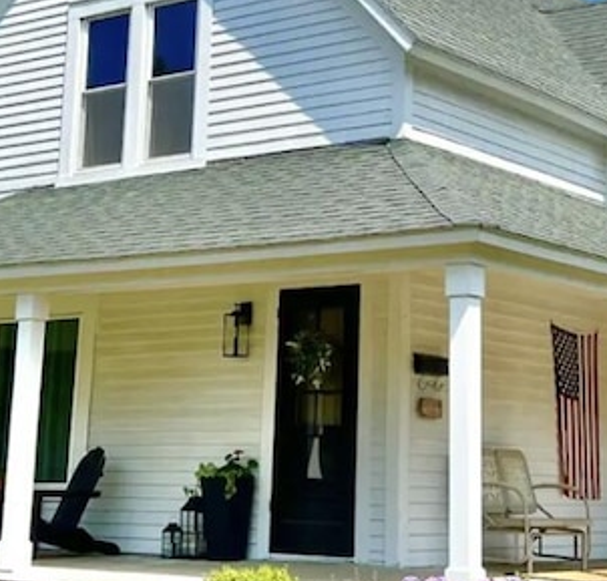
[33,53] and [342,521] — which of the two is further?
[33,53]

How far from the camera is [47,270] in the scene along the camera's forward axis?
10.5 m

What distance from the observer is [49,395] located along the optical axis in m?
12.9

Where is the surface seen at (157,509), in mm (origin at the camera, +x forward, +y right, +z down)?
(11981, -1352, 2037)

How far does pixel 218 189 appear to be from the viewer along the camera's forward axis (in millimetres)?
11244

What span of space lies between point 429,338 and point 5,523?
3814 millimetres

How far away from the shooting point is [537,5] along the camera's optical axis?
1650cm

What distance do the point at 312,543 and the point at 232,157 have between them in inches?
145

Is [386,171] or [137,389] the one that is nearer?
[386,171]

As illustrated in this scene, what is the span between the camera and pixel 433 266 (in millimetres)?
8855

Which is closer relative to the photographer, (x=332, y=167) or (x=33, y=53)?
(x=332, y=167)

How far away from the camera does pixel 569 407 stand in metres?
11.6

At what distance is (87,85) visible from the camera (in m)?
13.4

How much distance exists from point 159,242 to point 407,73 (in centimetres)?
272

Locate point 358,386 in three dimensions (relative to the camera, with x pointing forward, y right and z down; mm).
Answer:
(10924, 480, 830)

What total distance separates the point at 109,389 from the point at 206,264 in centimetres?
320

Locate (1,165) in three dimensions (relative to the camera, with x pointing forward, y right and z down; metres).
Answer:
(13.95, -3.30, -1.37)

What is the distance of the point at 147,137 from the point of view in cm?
1283

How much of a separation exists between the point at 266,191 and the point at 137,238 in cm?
115

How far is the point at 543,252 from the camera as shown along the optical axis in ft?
29.0

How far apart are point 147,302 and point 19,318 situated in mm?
1851
